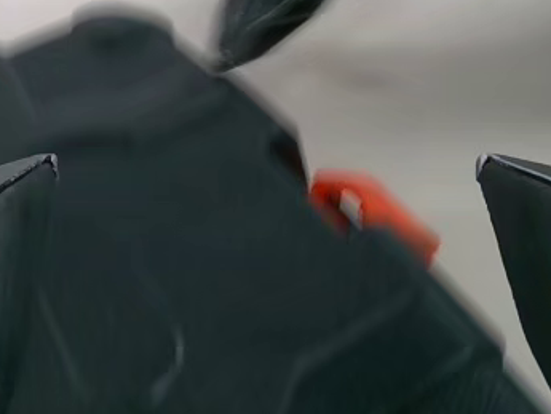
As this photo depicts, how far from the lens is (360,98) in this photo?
26.8cm

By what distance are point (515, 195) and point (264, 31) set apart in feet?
0.456

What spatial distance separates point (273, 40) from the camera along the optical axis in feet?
0.721

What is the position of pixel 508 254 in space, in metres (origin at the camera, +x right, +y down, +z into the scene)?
(0.035, 0.007, 0.099)

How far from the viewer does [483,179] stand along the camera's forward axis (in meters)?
0.106

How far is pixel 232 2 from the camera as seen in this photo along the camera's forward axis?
0.224m

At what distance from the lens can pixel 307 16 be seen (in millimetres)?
222

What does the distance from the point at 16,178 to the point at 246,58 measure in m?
0.144

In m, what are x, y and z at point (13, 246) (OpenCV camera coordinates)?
(-0.034, 0.005, 0.080)

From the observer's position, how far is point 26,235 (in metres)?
0.085

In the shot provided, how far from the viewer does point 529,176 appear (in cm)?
9.2

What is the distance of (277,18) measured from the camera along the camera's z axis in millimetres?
216

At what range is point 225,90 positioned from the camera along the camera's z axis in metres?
0.245

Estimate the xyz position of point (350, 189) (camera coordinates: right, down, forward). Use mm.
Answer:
(23, -6, 203)
